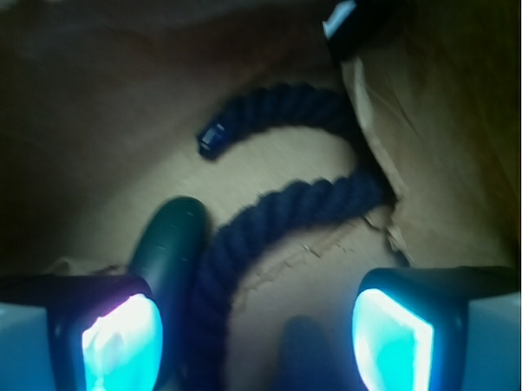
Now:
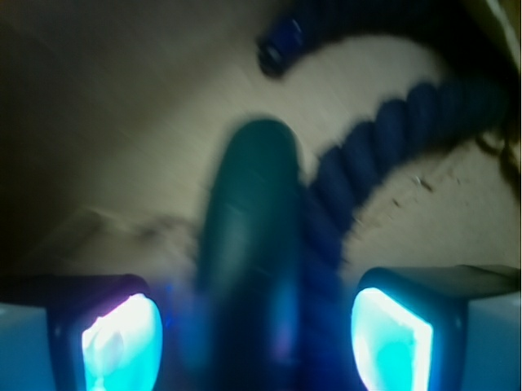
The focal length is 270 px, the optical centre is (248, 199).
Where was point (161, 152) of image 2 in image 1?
[119, 214]
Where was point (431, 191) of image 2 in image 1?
[319, 256]
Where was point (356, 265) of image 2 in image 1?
[249, 309]
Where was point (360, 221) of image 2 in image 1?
[255, 274]
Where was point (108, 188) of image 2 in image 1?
[79, 237]
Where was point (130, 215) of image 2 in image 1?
[91, 258]
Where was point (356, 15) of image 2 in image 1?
[274, 117]
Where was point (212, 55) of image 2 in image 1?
[162, 145]
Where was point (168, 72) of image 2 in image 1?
[128, 157]
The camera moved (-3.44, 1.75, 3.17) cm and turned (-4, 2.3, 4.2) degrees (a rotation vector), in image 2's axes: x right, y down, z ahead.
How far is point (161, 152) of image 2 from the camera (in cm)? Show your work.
Match in image 1: (119, 214)
Lens distortion: small
Without the rotation = (119, 214) rotated by (4, -2.3, -4.2) degrees = (107, 205)
Shift in x = 107 - 161 = -54 px
Pixels from centre = 107 - 248 = -141 px
Depth = (focal length * move right - pixels from centre * move ahead) / shift = (270 * (-3.44) - (-141) * 3.17) / (-54) = (-928.8 - (-446.97)) / (-54) = -481.83 / (-54) = 8.9 cm
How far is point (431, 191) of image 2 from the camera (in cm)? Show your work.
Match in image 1: (319, 256)
Lens distortion: too large to triangulate
Estimated depth ≈ 8.8 cm
